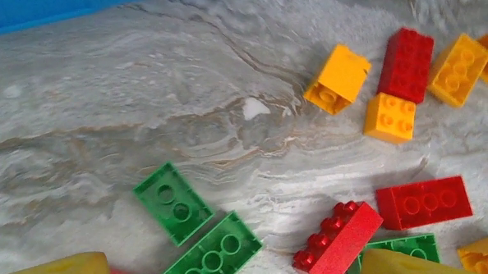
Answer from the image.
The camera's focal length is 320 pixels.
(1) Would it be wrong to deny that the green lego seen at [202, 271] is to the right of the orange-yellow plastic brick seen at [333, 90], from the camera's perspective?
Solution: no
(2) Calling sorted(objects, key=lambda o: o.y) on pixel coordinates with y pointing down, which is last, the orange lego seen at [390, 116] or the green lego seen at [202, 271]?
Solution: the green lego
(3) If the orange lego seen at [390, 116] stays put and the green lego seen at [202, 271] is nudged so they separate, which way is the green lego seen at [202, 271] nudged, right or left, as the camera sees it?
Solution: left
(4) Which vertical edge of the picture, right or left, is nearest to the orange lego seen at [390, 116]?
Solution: right
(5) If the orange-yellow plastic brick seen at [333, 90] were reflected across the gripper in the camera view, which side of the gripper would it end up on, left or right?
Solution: left
